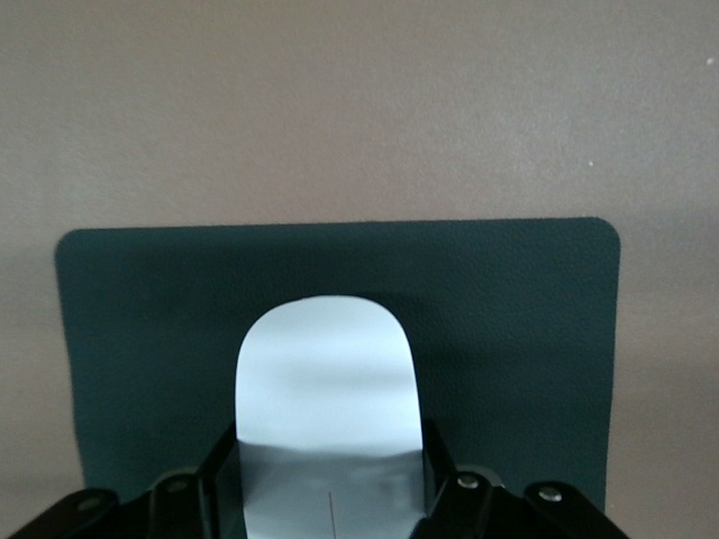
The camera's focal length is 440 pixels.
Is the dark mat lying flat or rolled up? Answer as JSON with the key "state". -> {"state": "flat"}
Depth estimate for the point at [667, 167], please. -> about 14.8 centimeters
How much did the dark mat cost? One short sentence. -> I can't tell its price from the photo.
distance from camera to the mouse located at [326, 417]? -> about 13.8 centimeters
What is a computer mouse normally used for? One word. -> Pointing
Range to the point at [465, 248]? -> about 15.5 centimeters
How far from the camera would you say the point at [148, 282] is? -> about 16.1 centimeters
